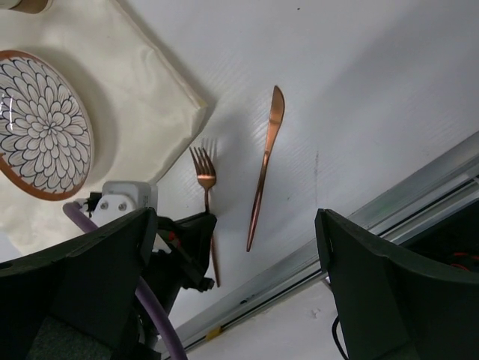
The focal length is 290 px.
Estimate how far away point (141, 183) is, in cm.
24.0
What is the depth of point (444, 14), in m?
0.258
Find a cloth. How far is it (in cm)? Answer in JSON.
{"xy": [145, 112], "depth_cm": 36.8}
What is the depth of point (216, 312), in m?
0.461
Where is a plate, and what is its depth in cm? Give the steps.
Location: (46, 127)
Opposite edges: (46, 64), (46, 199)
Apparent span = 199 - 64 = 135 px
Physical span ≈ 19.1 cm
Distance from the camera = focal length · physical span / apparent span = 290 · 19.1 / 135 = 41.0 cm
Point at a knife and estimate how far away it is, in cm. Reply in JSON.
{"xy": [277, 112], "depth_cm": 32.8}
